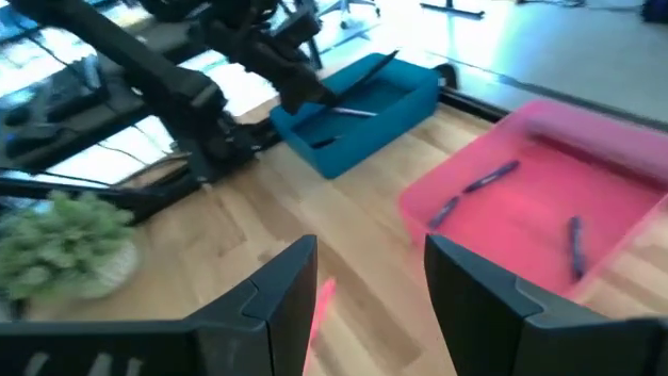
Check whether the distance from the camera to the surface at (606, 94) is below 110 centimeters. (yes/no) no
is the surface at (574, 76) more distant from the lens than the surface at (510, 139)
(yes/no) yes
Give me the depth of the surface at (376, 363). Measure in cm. 33.5
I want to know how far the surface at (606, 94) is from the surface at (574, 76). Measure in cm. 25.4
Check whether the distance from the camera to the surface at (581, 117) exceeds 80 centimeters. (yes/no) no
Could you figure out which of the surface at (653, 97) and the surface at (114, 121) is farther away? surface at (653, 97)
